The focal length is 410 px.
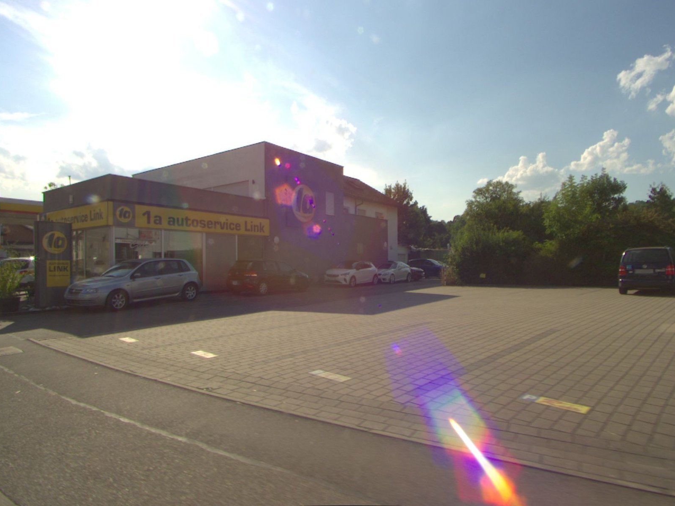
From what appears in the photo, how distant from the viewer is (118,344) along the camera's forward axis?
7472 mm

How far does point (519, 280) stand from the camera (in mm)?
21103

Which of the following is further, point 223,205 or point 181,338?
point 223,205

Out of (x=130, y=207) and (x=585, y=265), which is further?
(x=585, y=265)

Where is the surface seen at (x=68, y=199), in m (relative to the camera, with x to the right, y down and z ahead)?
(-10.70, -2.05, 16.83)

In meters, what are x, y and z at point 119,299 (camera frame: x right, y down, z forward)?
(-6.53, 1.35, 12.56)

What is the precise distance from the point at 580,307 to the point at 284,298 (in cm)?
999

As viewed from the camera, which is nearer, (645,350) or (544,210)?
(645,350)

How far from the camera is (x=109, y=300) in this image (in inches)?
486

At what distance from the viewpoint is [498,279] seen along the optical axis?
2166 cm

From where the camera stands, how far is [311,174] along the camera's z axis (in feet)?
76.1

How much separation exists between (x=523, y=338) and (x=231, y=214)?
14589 mm

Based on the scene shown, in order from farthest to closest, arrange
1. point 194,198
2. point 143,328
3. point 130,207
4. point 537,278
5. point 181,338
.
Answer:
point 537,278, point 194,198, point 130,207, point 143,328, point 181,338

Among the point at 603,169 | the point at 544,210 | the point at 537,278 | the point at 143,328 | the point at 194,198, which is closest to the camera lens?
the point at 143,328

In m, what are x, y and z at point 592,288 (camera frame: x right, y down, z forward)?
(11.82, 1.56, 18.83)

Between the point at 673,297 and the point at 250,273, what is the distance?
49.4 feet

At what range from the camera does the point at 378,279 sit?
25.2 meters

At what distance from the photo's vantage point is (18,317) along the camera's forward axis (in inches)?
453

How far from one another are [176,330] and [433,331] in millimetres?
5395

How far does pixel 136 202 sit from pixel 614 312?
15430mm

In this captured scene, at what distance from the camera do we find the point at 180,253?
57.6 feet

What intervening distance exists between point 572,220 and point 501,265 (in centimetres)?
408

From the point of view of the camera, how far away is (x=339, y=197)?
2531 centimetres
